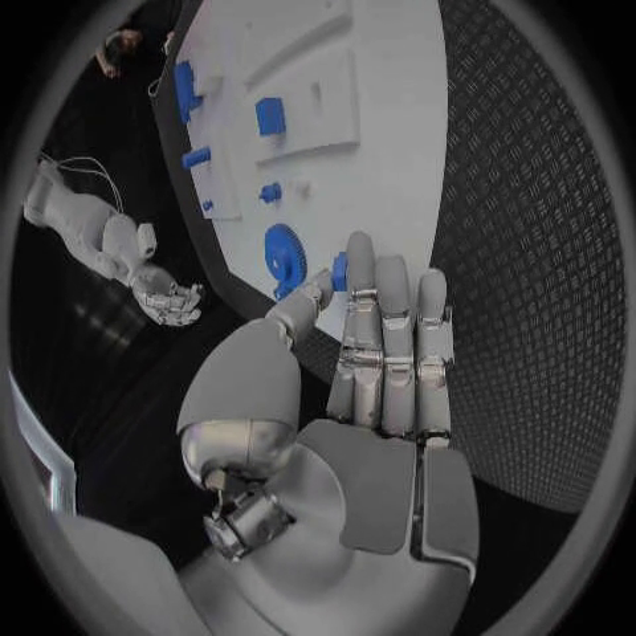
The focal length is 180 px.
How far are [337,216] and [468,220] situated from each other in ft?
0.295

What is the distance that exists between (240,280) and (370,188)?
1.108 feet

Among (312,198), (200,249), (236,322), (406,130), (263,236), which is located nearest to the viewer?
(406,130)

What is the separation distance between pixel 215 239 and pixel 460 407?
0.481 metres

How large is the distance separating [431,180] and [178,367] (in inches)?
50.02

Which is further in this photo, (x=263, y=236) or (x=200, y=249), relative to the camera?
(x=200, y=249)

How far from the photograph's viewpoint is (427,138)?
2.56 inches

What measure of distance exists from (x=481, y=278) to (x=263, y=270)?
26.0cm

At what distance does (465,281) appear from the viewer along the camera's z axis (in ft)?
0.300

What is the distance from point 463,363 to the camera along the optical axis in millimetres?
118

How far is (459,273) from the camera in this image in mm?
93

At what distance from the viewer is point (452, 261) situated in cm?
9.3

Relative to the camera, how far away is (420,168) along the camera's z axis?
0.076 metres

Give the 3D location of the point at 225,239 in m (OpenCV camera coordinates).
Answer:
(-0.178, -0.120, 0.301)

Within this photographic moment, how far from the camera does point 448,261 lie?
0.311ft

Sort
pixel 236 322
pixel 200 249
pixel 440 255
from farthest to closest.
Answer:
pixel 236 322
pixel 200 249
pixel 440 255

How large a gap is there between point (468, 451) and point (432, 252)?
20.2 cm

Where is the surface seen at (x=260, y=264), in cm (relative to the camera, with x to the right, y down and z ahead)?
(-9.0, -6.5, 25.6)

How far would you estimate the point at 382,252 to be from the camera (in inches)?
4.69

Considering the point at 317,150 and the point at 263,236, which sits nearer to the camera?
the point at 317,150

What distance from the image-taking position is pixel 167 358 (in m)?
0.951

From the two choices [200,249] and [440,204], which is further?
[200,249]

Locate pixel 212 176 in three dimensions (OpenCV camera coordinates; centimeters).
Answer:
(-15.0, -15.8, 19.6)
